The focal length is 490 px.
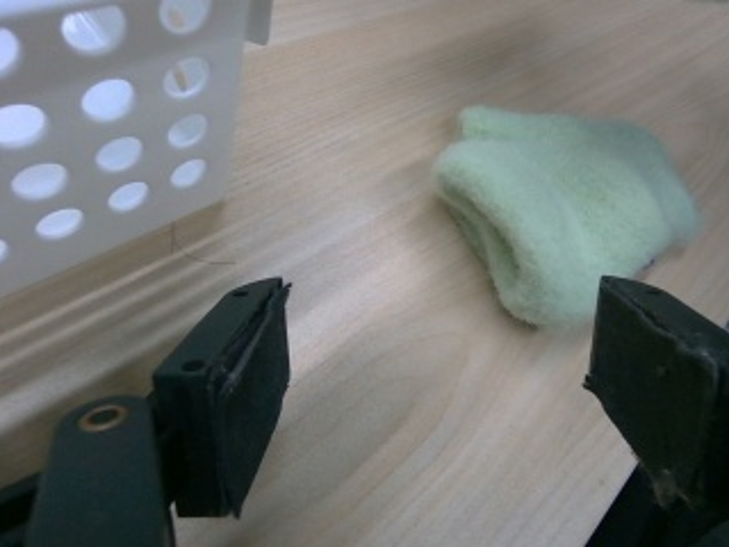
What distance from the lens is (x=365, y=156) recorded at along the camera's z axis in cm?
17.4

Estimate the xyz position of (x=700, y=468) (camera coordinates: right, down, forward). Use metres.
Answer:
(0.046, 0.027, 0.063)

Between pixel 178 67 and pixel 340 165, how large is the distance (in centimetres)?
7.6

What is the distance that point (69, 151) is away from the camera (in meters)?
0.095

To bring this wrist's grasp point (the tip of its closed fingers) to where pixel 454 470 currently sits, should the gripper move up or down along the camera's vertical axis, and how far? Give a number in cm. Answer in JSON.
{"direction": "down", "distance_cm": 4.5}

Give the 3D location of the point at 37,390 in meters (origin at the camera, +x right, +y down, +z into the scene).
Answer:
(-0.071, 0.026, 0.113)

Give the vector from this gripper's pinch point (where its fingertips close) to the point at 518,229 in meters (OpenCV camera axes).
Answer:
(0.025, -0.019, 0.027)

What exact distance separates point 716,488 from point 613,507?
0.088 m

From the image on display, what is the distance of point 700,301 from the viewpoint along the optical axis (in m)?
0.185

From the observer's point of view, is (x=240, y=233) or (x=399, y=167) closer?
(x=240, y=233)

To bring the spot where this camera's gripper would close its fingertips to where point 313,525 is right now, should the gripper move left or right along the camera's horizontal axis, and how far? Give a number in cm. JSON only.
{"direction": "left", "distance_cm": 3.1}

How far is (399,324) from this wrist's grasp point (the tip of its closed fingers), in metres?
0.036

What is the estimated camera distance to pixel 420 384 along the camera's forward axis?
0.137 meters

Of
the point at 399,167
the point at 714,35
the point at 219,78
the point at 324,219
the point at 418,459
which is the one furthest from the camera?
the point at 714,35

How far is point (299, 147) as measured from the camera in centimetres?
16.8

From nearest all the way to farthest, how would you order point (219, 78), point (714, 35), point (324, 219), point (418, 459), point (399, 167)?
1. point (219, 78)
2. point (418, 459)
3. point (324, 219)
4. point (399, 167)
5. point (714, 35)

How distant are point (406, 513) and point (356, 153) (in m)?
0.115

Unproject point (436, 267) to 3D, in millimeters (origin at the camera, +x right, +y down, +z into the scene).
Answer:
(23, -2, 158)

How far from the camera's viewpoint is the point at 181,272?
135 millimetres

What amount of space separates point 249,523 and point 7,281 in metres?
0.077

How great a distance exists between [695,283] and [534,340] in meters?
0.089

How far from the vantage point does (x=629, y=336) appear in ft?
0.258

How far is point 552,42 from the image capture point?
0.250m

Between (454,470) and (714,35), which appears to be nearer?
(454,470)

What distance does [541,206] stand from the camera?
0.145 metres
